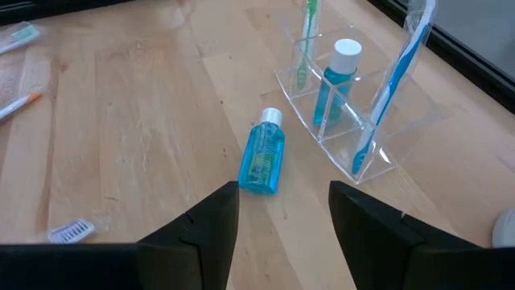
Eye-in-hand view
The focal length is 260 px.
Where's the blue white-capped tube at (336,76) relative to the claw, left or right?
right
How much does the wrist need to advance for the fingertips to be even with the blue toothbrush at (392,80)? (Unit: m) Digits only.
0.124
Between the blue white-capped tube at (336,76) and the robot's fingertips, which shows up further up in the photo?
The blue white-capped tube at (336,76).
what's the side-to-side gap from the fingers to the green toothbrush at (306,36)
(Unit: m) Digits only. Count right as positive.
+0.043
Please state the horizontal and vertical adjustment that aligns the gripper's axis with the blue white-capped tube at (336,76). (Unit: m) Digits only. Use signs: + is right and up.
+0.058, +0.033
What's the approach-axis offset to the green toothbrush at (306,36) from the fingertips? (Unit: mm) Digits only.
220
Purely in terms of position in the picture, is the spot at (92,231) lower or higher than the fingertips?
Lower.
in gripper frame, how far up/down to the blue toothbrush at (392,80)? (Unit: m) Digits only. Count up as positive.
+0.031
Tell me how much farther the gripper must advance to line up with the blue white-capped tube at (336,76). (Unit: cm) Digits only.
13.9
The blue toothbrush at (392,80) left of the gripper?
No.
